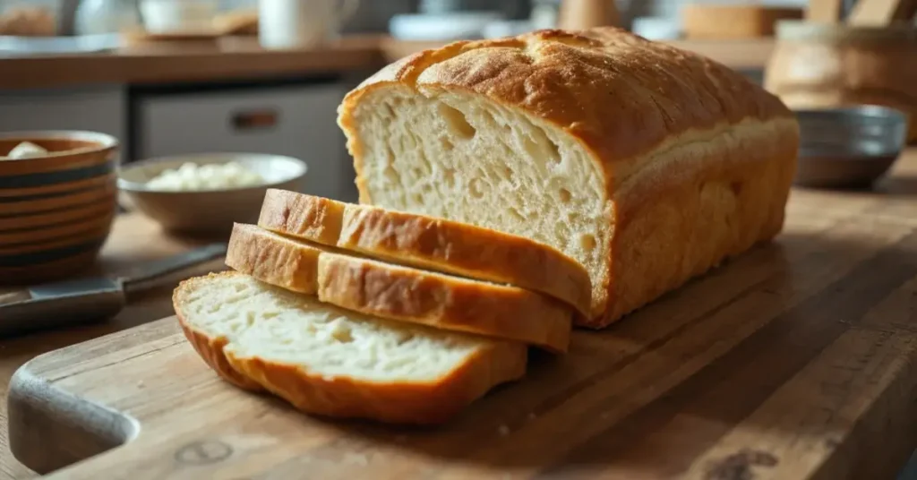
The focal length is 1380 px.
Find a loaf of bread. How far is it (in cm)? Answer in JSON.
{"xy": [580, 152], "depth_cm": 57.3}
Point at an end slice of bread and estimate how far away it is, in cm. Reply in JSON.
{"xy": [338, 353], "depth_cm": 51.6}
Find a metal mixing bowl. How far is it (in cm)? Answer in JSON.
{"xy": [848, 145], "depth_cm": 85.4}
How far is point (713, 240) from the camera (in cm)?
66.5
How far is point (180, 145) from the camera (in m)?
1.121
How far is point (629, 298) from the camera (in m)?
0.599
